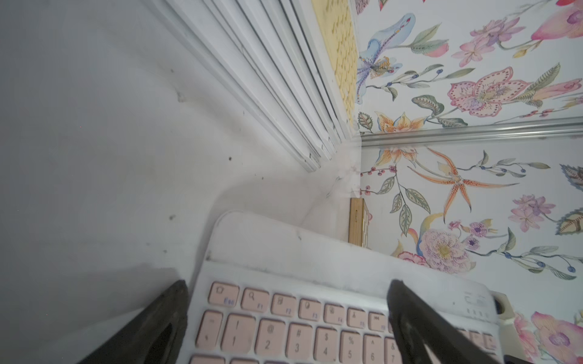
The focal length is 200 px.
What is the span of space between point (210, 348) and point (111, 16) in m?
0.14

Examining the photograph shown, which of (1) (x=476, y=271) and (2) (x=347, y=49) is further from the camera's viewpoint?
(1) (x=476, y=271)

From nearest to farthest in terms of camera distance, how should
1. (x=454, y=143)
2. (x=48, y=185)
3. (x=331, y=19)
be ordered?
(x=48, y=185) < (x=331, y=19) < (x=454, y=143)

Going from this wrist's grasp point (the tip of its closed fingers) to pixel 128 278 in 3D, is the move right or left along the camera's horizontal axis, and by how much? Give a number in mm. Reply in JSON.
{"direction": "left", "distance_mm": 60}

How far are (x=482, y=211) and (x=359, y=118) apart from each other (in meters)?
0.42

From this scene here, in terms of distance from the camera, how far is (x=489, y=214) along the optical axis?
556 mm

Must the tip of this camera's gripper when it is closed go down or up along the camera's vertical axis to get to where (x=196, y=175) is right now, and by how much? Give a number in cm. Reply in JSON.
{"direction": "up", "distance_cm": 5.2}

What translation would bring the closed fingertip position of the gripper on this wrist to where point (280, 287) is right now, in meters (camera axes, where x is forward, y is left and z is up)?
(0.029, 0.005, -0.012)

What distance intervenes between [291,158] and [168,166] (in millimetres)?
125

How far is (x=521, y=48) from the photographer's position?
0.39 meters

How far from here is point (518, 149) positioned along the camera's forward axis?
22.44 inches

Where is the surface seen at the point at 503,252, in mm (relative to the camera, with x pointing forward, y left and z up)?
(522, -551, -181)

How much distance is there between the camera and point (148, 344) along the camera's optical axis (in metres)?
0.07

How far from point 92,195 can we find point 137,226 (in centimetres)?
1.8

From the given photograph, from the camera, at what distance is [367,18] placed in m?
0.39

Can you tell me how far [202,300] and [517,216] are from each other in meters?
0.77

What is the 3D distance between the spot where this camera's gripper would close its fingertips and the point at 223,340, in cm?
4.3

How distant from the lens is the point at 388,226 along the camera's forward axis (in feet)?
2.13

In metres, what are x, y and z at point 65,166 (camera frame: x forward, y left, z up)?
(0.061, 0.067, 0.003)

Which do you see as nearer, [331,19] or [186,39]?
[186,39]

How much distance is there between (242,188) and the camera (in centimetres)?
13.5

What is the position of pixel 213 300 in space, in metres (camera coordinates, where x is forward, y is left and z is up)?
(0.103, 0.039, -0.059)

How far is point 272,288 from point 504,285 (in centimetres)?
69.2

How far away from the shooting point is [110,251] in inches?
2.81

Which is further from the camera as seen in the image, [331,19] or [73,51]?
[331,19]

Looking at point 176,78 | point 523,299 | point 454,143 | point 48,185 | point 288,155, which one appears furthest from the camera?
point 454,143

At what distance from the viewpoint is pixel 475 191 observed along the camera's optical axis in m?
0.58
